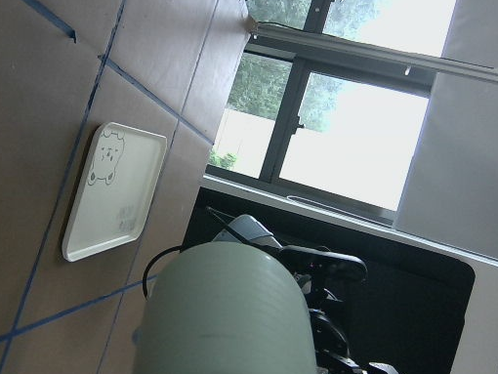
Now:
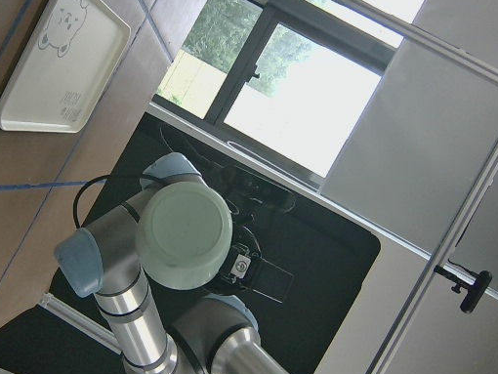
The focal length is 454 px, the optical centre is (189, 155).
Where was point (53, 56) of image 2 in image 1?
[102, 186]
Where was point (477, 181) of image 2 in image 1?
out of view
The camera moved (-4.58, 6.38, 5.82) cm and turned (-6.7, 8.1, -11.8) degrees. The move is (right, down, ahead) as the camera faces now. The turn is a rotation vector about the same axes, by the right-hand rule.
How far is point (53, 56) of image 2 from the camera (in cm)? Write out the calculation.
Same point in image 1: (102, 186)
Lens distortion: small
Without the rotation = (102, 186) rotated by (6.7, -8.1, 11.8) degrees = (34, 107)
Disparity in y = 107 - 56 = 51 px
Pixels from centre = 107 - 155 = -48 px
Depth = (focal length * move down - pixels from centre * move ahead) / disparity = (454 * 6.38 - (-48) * 5.82) / 51 = (2896.52 - (-279.36)) / 51 = 3175.88 / 51 = 62.3 cm
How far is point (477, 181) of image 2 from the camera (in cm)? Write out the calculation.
Same point in image 1: out of view, so can't triangulate
Estimated depth ≈ 131.4 cm
